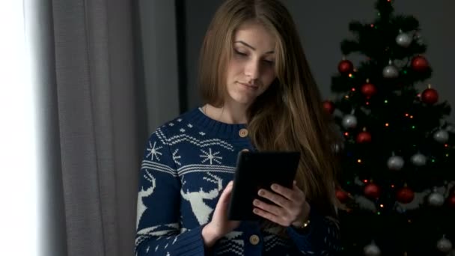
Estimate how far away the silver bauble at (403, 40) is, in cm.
250.8
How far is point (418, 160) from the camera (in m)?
2.514
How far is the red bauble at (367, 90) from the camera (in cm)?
251.8
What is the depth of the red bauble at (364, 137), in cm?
251.8
